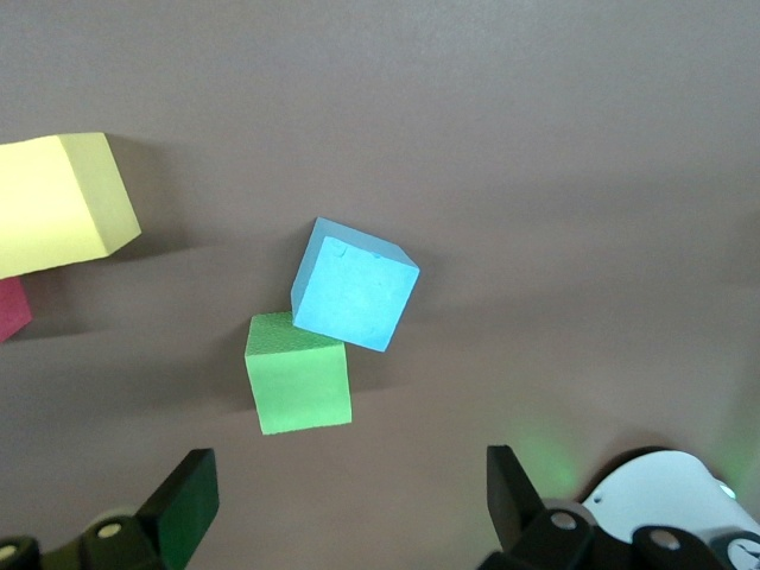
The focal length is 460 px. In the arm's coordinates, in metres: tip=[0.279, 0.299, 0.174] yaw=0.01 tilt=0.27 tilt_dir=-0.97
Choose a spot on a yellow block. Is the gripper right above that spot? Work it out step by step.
Yellow block: pixel (67, 213)
Where the gripper would land: (331, 321)
Offset right in the image ≈ -0.131 m
Offset up in the image ≈ 0.070 m
Image right, in the arm's axes = (cos(yaw), sin(yaw)) = (cos(0.01), sin(0.01)) = (1.000, 0.010)
Image up, in the arm's axes = (-sin(yaw), cos(yaw)) = (-0.010, 1.000)
Move = offset right × image right + offset up × image up = -0.131 × (1.000, 0.010) + 0.070 × (-0.010, 1.000) = (-0.132, 0.069) m
Goal = tip + move = (0.279, 0.299) + (-0.132, 0.069) = (0.147, 0.368) m
Distance to move = √((-0.132)² + 0.069²) = 0.149 m
Lined up (within 0.02 m)? 0.149 ≥ 0.02, so no
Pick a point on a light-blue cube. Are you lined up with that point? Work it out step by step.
Light-blue cube: pixel (354, 279)
Where the gripper would land: (331, 321)
Offset right in the image ≈ 0.014 m
Offset up in the image ≈ 0.025 m
Image right, in the arm's axes = (cos(yaw), sin(yaw)) = (cos(0.01), sin(0.01)) = (1.000, 0.010)
Image up, in the arm's axes = (-sin(yaw), cos(yaw)) = (-0.010, 1.000)
Move = offset right × image right + offset up × image up = 0.014 × (1.000, 0.010) + 0.025 × (-0.010, 1.000) = (0.014, 0.025) m
Goal = tip + move = (0.279, 0.299) + (0.014, 0.025) = (0.293, 0.324) m
Distance to move = √(0.014² + 0.025²) = 0.029 m
Lined up (within 0.02 m)? 0.029 ≥ 0.02, so no
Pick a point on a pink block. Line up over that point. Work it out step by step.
Pink block: pixel (14, 308)
Where the gripper would land: (331, 321)
Offset right in the image ≈ -0.194 m
Offset up in the image ≈ 0.006 m
Image right, in the arm's axes = (cos(yaw), sin(yaw)) = (cos(0.01), sin(0.01)) = (1.000, 0.010)
Image up, in the arm's axes = (-sin(yaw), cos(yaw)) = (-0.010, 1.000)
Move = offset right × image right + offset up × image up = -0.194 × (1.000, 0.010) + 0.006 × (-0.010, 1.000) = (-0.194, 0.004) m
Goal = tip + move = (0.279, 0.299) + (-0.194, 0.004) = (0.085, 0.303) m
Distance to move = √((-0.194)² + 0.004²) = 0.194 m
Lined up already (within 0.02 m)? 0.194 ≥ 0.02, so no
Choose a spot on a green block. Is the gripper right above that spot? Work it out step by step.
Green block: pixel (297, 367)
Where the gripper would land: (331, 321)
Offset right in the image ≈ -0.022 m
Offset up in the image ≈ -0.028 m
Image right, in the arm's axes = (cos(yaw), sin(yaw)) = (cos(0.01), sin(0.01)) = (1.000, 0.010)
Image up, in the arm's axes = (-sin(yaw), cos(yaw)) = (-0.010, 1.000)
Move = offset right × image right + offset up × image up = -0.022 × (1.000, 0.010) + (-0.028) × (-0.010, 1.000) = (-0.022, -0.028) m
Goal = tip + move = (0.279, 0.299) + (-0.022, -0.028) = (0.257, 0.271) m
Distance to move = √((-0.022)² + (-0.028)²) = 0.036 m
Lined up (within 0.02 m)? 0.036 ≥ 0.02, so no
